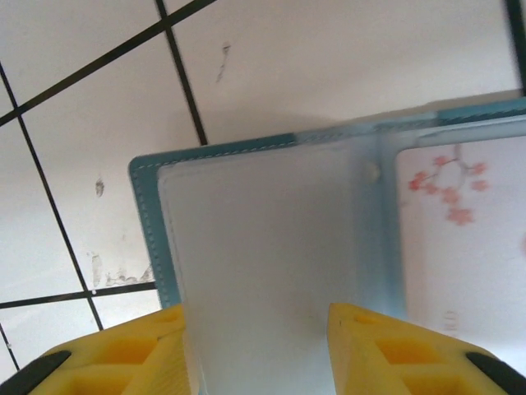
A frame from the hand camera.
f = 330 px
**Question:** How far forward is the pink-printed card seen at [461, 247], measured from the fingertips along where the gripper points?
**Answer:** Around 13 millimeters forward.

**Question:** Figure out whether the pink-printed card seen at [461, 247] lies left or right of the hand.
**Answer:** I'd say right.

